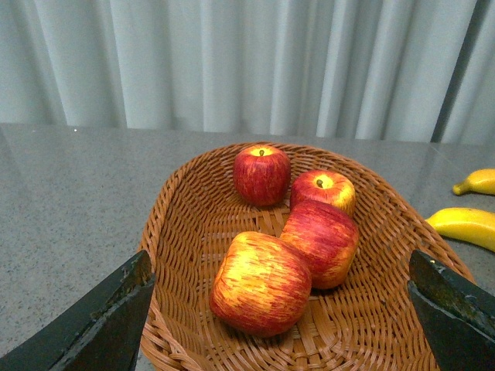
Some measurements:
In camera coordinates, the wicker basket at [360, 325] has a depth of 23.8 cm.
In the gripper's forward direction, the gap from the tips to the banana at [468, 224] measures 19.6 cm.
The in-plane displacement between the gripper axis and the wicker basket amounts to 7.9 cm to the right and 14.0 cm down.
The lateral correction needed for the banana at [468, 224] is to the right.
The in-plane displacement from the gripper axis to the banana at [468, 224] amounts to 23.6 cm to the right and 13.3 cm down.
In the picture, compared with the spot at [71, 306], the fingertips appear higher.
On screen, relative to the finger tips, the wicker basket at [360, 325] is lower.
